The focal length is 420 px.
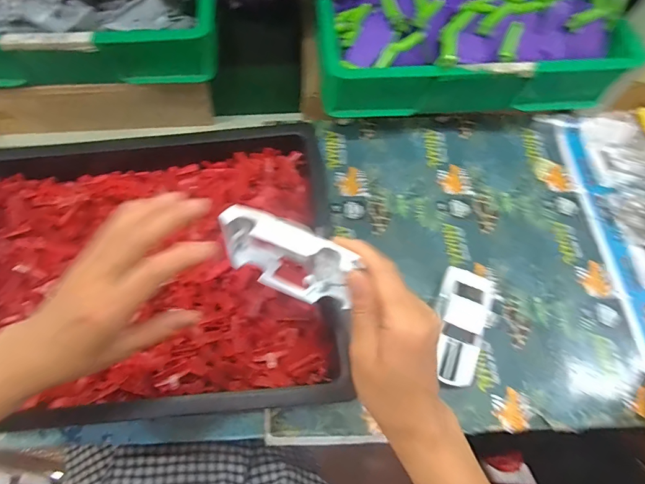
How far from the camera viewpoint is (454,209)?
1.936ft

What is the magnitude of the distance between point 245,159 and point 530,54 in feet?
1.158

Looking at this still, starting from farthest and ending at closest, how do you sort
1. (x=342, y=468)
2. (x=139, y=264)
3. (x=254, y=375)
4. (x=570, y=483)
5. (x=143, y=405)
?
(x=342, y=468) > (x=570, y=483) > (x=254, y=375) > (x=143, y=405) > (x=139, y=264)

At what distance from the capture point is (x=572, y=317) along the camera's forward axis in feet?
1.792

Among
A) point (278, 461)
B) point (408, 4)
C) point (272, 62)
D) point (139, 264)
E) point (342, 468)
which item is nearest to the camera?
point (139, 264)

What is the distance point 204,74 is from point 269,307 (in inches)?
11.89

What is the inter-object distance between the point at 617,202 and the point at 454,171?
0.690 ft

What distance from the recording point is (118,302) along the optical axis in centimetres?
25.7

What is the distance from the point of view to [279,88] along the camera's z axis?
0.746 m

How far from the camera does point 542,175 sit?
0.625 meters

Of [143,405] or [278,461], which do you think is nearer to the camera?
[143,405]

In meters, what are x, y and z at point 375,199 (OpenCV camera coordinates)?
(0.067, -0.058, 0.581)

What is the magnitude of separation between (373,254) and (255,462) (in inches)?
15.95

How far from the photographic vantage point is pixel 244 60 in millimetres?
761

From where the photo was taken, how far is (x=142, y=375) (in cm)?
40.6

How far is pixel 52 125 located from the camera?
1.860 ft

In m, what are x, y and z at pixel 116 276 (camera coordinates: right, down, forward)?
(-0.136, 0.023, 0.257)

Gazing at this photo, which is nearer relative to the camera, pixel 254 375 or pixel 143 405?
pixel 143 405

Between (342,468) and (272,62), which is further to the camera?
(342,468)

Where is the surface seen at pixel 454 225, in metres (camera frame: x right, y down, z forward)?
(0.168, -0.022, 0.581)

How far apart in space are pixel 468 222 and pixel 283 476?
1.354 ft

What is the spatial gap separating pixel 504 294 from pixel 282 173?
12.22 inches

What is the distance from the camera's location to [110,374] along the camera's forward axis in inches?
16.13
